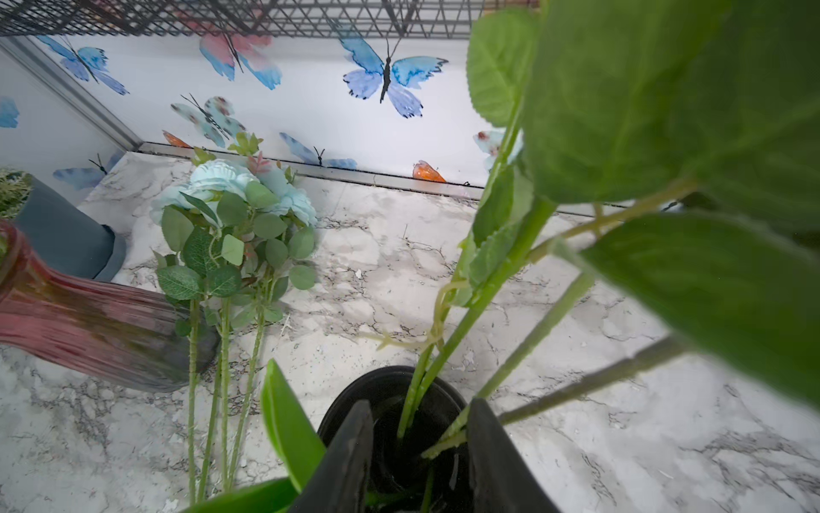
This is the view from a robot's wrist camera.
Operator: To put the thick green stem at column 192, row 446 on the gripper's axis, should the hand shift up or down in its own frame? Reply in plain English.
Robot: The gripper should go down.
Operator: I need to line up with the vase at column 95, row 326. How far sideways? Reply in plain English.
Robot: Maybe 288 millimeters left.
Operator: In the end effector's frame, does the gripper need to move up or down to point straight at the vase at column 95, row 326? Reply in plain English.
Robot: Move the gripper down.
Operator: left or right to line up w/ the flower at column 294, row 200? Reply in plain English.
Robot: Left, that's it.
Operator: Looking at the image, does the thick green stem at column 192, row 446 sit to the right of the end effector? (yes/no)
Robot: No
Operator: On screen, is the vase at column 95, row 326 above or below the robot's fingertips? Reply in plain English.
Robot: The vase at column 95, row 326 appears above the robot's fingertips in the photo.
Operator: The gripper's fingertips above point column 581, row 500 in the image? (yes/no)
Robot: Yes.
